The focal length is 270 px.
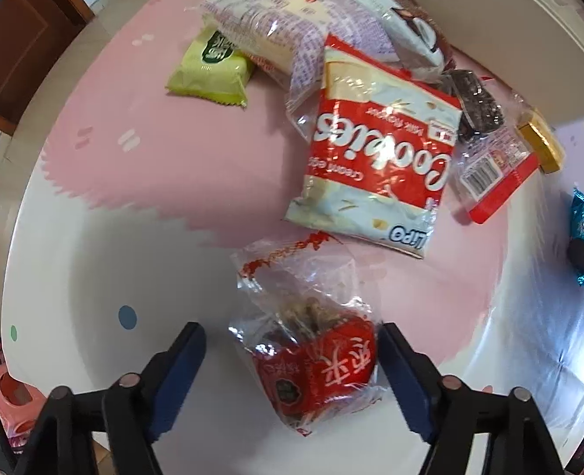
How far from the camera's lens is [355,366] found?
0.270 ft

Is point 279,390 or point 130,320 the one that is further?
point 130,320

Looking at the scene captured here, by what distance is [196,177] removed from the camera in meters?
0.111

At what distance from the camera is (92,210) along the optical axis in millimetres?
109

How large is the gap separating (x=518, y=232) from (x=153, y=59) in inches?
9.11

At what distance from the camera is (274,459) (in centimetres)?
9.7

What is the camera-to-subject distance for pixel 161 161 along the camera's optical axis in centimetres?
11.2

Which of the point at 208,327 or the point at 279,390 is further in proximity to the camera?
the point at 208,327

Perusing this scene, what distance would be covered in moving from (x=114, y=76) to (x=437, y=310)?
0.222 meters

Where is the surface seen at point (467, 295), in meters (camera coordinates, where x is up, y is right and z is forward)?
(-0.026, 0.084, 0.106)

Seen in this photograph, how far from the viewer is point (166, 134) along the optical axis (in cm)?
11.3

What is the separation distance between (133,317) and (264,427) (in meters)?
0.078

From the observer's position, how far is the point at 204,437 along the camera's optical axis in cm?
9.7

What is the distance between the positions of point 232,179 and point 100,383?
4.94 inches

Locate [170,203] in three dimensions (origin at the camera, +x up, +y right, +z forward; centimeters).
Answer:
(1.5, -5.3, 10.9)

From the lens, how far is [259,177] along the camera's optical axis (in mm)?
111
